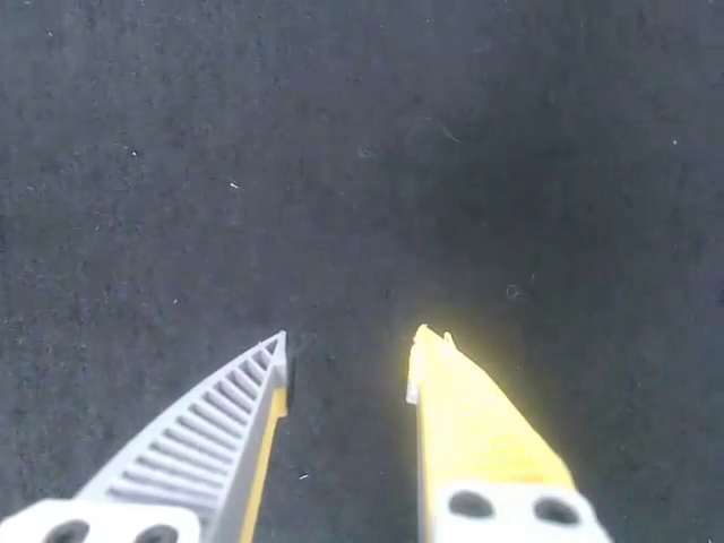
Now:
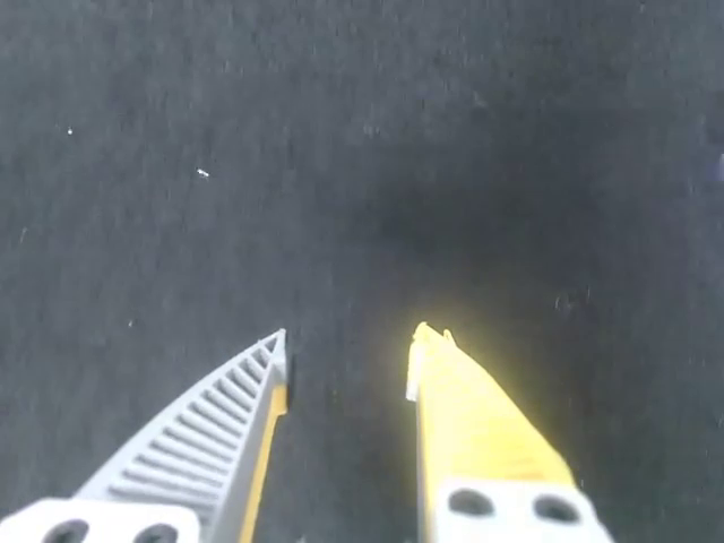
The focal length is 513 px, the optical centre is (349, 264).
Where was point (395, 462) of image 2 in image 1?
[380, 411]
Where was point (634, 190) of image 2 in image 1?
[569, 200]
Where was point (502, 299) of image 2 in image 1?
[466, 284]
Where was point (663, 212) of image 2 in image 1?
[593, 218]
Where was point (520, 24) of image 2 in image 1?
[481, 71]
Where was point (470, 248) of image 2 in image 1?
[440, 244]
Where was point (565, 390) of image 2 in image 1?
[515, 357]
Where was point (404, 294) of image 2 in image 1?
[389, 279]
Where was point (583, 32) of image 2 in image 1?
[529, 78]
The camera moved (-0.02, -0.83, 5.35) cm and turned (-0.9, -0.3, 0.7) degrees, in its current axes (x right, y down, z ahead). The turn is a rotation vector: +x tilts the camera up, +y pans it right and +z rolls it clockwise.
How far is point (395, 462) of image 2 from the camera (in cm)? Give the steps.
Match in image 1: (380, 411)
Lens distortion: small
Corrected for the turn = (380, 411) rotated by (0.9, 0.3, -0.7) degrees = (384, 402)
Shift in y = 402 - 462 = -60 px
Pixels from centre = 402 - 264 = 138 px
Depth = (focal length × move down - pixels from centre × move ahead) / shift = (513 × (-0.83) - 138 × 5.35) / (-60) = (-425.79 - 738.3) / (-60) = -1164.09 / (-60) = 19.4 cm
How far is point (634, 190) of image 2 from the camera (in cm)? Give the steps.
Match in image 1: (569, 200)
Lens distortion: small
Corrected for the turn = (569, 200) rotated by (0.9, 0.3, -0.7) degrees = (572, 189)
Shift in x = 572 - 634 = -62 px
Pixels from centre = 572 - 349 = 223 px
Depth = (focal length × move right - pixels from centre × move ahead) / shift = (513 × (-0.02) - 223 × 5.35) / (-62) = (-10.26 - 1193.05) / (-62) = -1203.31 / (-62) = 19.4 cm
